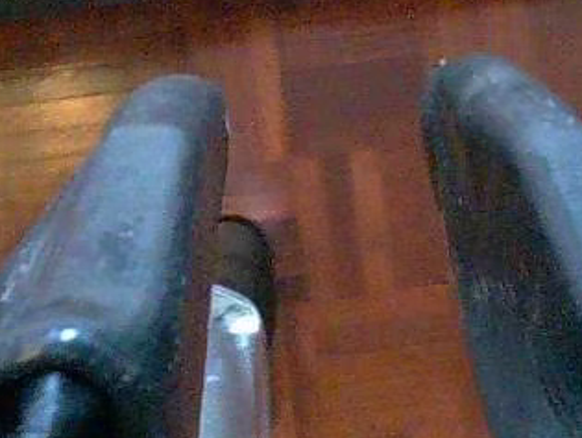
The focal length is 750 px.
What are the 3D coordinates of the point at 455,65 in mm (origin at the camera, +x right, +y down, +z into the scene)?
(20, -19, 89)

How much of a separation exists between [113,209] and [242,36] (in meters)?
0.600

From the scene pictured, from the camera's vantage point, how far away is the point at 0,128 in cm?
66.1

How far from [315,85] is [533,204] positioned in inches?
23.36

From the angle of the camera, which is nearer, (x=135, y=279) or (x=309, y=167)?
(x=135, y=279)

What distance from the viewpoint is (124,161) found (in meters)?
0.069

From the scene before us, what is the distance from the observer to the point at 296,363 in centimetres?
69.5

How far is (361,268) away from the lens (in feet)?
2.211

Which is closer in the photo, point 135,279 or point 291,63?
point 135,279

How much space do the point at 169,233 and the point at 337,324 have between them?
631 millimetres

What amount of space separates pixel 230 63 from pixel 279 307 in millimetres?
226

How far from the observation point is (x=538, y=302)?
66 millimetres

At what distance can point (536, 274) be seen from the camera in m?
0.065

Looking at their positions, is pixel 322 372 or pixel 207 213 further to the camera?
pixel 322 372

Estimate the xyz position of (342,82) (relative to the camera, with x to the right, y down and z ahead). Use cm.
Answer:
(4.4, -12.2, 64.5)

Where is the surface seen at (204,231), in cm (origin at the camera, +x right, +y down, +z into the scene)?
(-0.8, 0.1, 7.1)

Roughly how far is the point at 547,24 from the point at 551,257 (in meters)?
0.632

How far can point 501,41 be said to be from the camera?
0.637 m

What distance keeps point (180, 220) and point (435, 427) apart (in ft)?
2.219

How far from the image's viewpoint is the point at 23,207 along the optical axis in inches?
26.55

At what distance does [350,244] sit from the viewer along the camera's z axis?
67.1 cm
